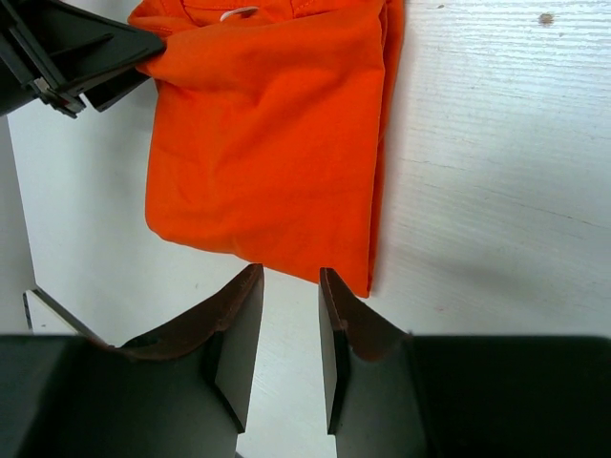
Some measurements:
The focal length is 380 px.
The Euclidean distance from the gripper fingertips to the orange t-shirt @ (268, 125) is 15.3 cm.
